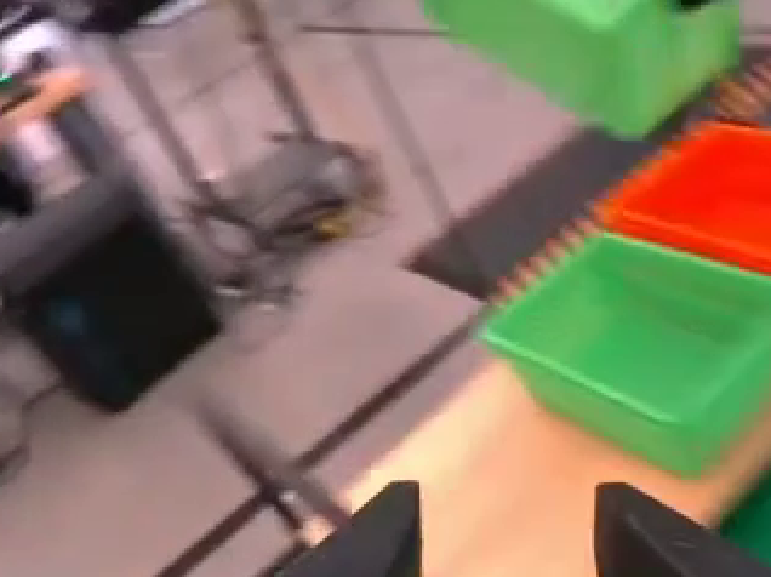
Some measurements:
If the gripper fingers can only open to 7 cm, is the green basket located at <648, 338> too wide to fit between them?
yes
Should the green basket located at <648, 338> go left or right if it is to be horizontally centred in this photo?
left
